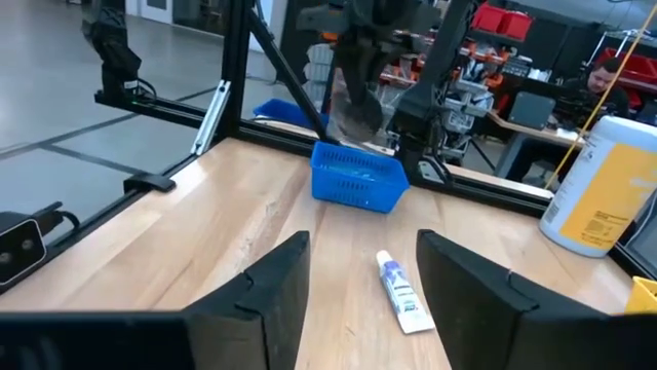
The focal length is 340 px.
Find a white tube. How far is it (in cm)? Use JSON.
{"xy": [416, 322], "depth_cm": 34.1}
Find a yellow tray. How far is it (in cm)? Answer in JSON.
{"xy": [640, 303], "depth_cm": 39.5}
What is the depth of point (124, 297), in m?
0.294
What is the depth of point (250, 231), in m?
0.418
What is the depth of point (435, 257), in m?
0.090
